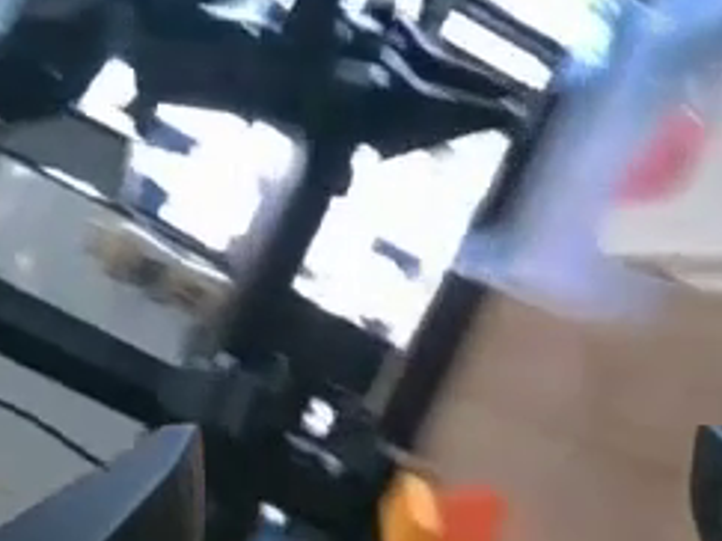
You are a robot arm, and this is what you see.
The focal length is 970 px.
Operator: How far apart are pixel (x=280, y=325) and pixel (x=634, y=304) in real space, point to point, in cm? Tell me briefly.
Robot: The direct distance between pixel (x=280, y=325) and pixel (x=634, y=304) works out to 66.3 cm.
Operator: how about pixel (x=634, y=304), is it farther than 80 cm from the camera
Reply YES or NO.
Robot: NO
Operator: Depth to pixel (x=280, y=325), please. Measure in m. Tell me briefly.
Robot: Measured from the camera, pixel (x=280, y=325) is 1.152 m away.
